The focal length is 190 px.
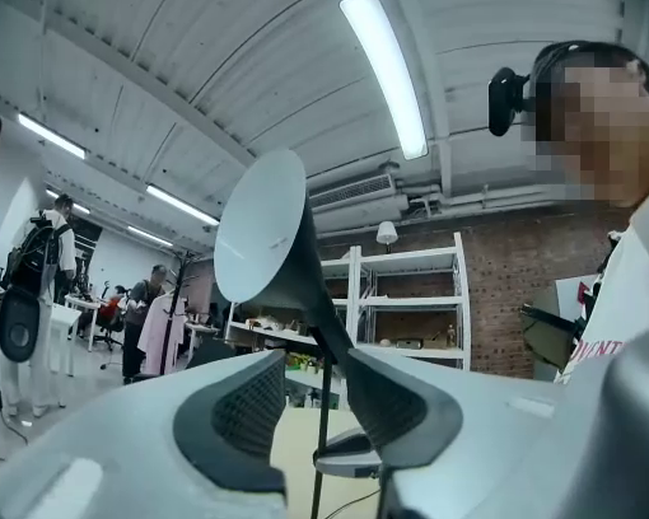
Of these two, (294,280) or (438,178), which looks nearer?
(294,280)

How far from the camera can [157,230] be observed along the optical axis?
13.046ft

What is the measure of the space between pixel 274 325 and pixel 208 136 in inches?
92.49

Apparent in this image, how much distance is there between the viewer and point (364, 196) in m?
2.16

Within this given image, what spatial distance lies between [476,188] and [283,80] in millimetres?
2504

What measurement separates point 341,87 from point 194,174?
231.7 centimetres

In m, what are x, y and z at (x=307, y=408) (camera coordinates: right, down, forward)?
(-0.079, 0.795, 0.863)

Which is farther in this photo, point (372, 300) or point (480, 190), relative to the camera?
point (480, 190)

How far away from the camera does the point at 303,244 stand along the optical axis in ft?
0.51

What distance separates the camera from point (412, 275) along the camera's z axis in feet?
7.46

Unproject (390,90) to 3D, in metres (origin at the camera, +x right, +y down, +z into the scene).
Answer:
(0.430, -1.051, 0.940)

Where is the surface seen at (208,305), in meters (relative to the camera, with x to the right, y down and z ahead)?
(-2.857, 1.166, 4.166)

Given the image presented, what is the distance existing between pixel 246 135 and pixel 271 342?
2735 mm

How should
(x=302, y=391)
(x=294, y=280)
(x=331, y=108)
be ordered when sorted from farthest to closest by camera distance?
(x=302, y=391) → (x=331, y=108) → (x=294, y=280)

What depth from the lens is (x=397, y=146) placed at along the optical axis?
1.75 metres

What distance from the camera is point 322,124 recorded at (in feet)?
5.25

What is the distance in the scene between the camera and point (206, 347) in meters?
1.12

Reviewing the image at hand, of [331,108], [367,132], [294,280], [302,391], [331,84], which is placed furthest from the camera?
[302,391]

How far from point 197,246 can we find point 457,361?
6.37m

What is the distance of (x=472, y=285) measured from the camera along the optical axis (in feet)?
6.11

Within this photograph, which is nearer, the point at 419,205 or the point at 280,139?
the point at 280,139

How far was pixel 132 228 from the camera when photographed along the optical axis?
3343 millimetres

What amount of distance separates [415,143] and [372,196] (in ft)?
2.99
